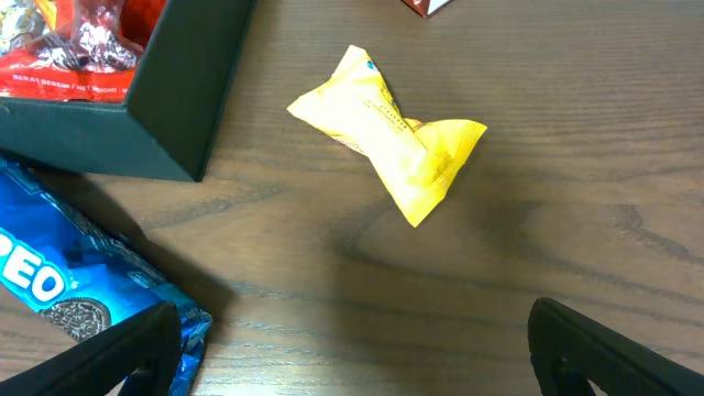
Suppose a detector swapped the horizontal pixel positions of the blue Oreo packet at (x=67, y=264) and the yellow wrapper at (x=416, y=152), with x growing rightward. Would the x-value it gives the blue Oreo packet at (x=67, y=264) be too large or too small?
too large
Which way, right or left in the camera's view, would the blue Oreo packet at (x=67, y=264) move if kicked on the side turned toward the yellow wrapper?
left
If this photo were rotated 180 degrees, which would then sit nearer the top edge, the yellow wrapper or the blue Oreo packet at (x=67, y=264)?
the blue Oreo packet
